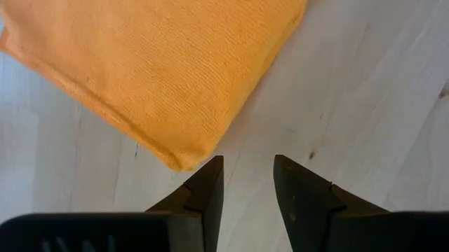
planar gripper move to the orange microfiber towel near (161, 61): Left by 5 centimetres / up by 5 centimetres
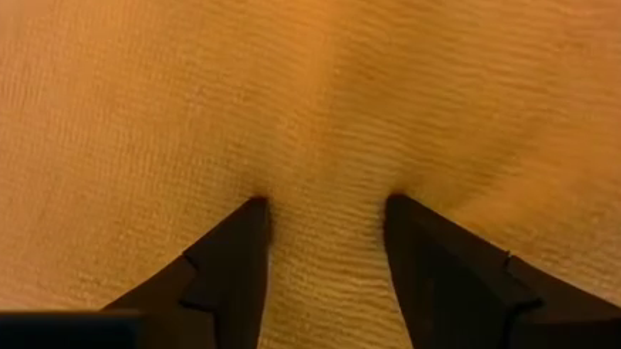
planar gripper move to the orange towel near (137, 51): Left by 4 centimetres / up by 4 centimetres
